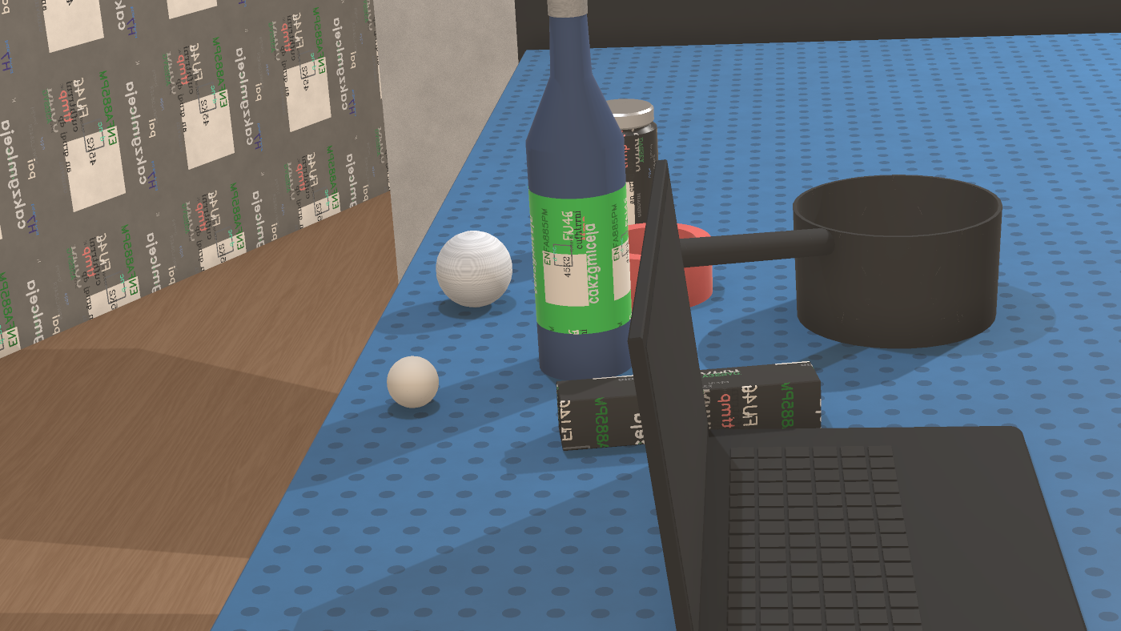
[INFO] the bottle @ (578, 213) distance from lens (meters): 1.45
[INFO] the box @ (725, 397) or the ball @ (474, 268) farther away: ball
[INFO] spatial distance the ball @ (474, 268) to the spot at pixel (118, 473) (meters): 2.13
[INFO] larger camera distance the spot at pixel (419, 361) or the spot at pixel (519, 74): spot at pixel (519, 74)
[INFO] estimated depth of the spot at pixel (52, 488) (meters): 3.55
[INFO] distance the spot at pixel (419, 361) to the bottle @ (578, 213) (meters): 0.17
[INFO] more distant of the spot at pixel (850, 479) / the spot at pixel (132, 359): spot at pixel (132, 359)
